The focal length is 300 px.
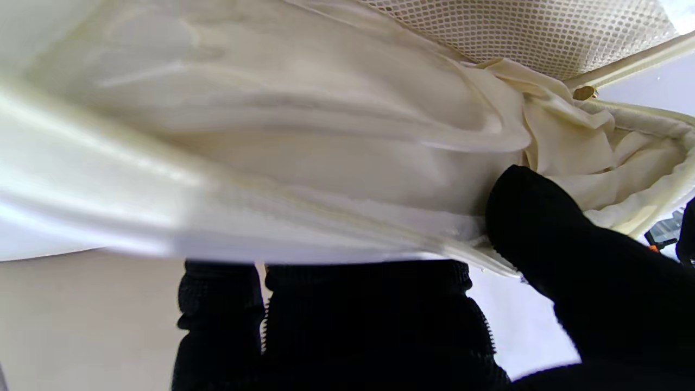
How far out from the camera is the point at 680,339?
4.8 cm
